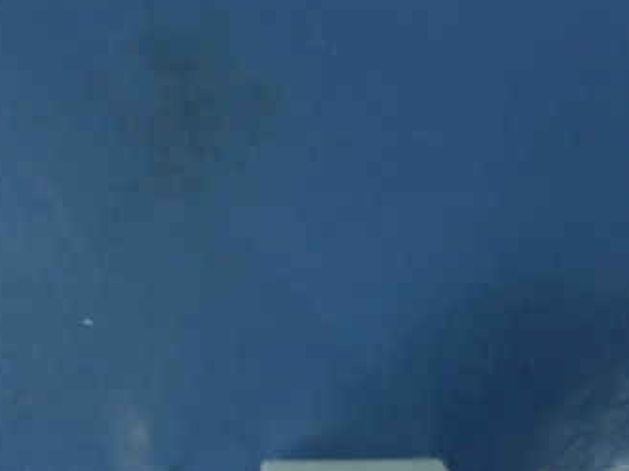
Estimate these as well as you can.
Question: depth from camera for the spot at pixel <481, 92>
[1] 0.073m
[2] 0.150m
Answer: [2] 0.150m

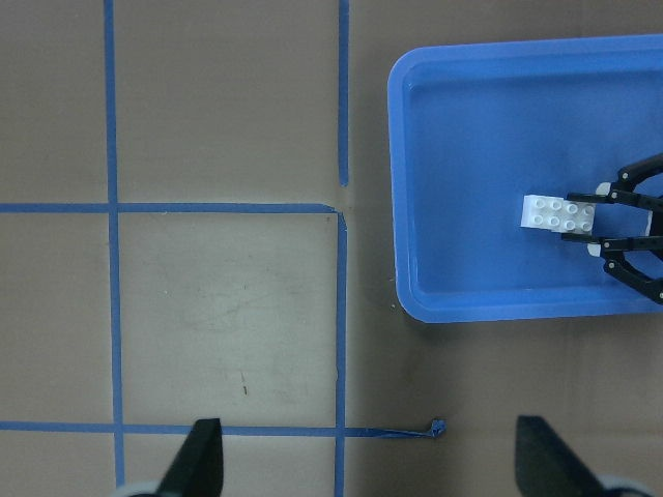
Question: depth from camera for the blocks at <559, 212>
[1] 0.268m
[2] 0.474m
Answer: [2] 0.474m

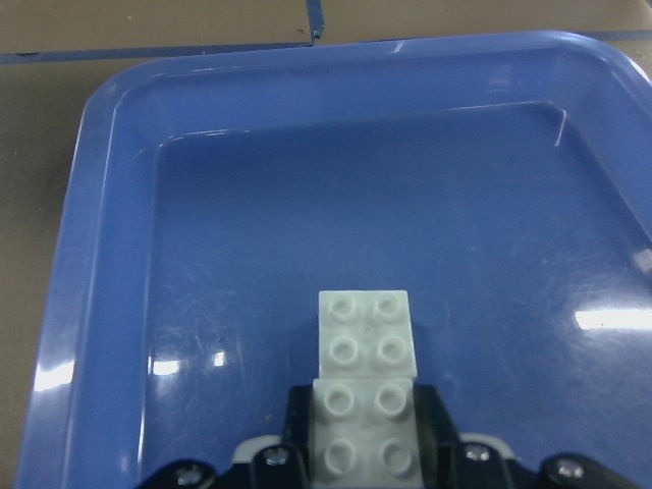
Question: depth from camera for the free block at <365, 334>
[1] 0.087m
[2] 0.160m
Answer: [2] 0.160m

